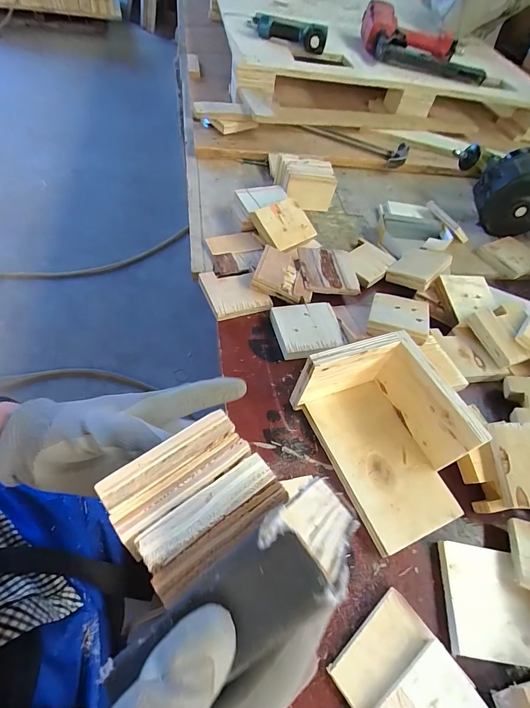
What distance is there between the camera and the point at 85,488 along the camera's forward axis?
10.42 inches

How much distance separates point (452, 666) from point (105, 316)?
1.304 meters

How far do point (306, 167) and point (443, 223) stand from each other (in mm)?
280

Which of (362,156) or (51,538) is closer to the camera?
(51,538)

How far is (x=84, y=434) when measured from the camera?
226mm

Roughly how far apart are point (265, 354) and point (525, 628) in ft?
1.238

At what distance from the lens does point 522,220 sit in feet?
2.248

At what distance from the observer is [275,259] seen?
531 mm

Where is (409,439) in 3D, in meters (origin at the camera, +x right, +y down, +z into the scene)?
(0.168, 0.100, 0.392)

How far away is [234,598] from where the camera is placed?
0.138m

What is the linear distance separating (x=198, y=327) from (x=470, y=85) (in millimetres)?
1035

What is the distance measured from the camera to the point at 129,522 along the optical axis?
17.5cm

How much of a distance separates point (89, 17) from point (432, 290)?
260.5cm

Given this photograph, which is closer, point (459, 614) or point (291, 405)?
point (459, 614)

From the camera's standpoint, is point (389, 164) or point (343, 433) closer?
point (343, 433)

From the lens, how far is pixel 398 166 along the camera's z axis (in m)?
0.794

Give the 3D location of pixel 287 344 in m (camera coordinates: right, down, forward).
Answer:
(0.029, -0.011, 0.445)

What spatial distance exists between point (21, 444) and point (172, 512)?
0.133 meters

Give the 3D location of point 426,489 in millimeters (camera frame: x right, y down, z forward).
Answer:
(173, 145, 358)

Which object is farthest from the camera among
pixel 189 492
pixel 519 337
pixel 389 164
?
pixel 389 164

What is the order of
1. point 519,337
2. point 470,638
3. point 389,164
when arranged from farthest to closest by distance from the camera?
point 389,164
point 519,337
point 470,638

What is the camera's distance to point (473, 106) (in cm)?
93.9

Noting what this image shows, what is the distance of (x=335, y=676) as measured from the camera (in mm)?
261
